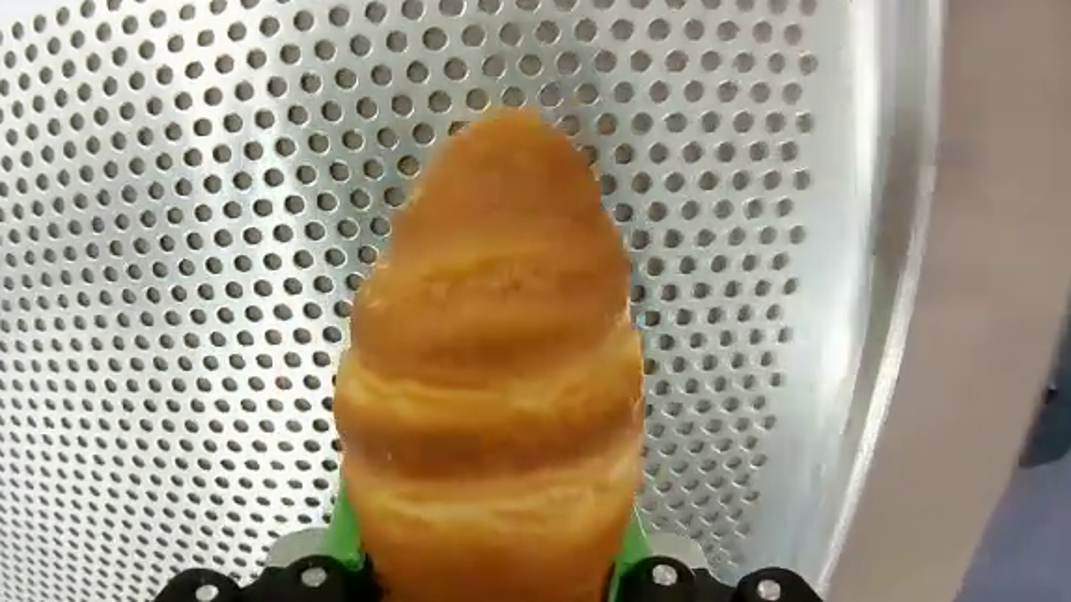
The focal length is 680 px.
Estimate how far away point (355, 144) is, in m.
0.15
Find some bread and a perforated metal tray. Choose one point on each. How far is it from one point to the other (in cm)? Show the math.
Bread: at (491, 373), depth: about 10.0 cm
Perforated metal tray: at (172, 94), depth: about 14.5 cm
Difference in the image plane: about 9.7 cm
Depth difference = 14.5 - 10.0 = 4.5 cm
Total distance = sqrt(difference in the image plane^2 + depth difference^2) = sqrt(9.7^2 + 4.5^2) = 10.7 cm
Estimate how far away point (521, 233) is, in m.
0.10
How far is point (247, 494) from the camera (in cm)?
19.4
